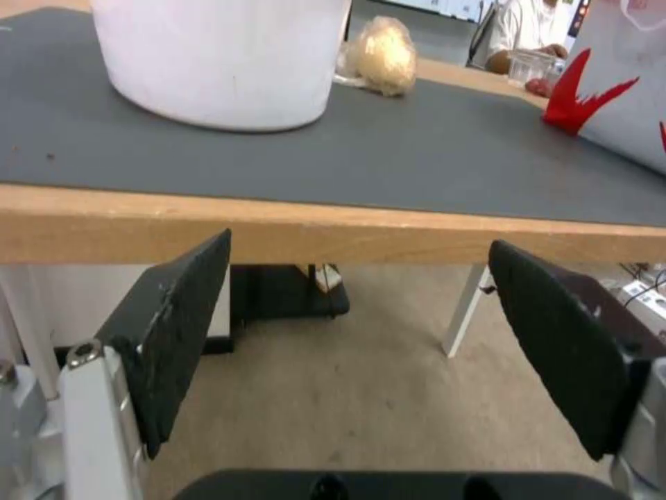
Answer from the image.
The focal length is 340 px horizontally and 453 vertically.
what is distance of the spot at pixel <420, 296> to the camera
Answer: about 153 centimeters
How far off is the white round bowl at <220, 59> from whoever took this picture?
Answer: about 23 centimeters
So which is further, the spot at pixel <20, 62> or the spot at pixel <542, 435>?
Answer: the spot at pixel <542, 435>
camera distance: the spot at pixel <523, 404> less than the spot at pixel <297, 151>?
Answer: no
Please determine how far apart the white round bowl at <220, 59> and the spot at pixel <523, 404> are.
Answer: about 135 centimeters
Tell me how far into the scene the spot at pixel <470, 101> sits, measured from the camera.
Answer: about 52 centimeters
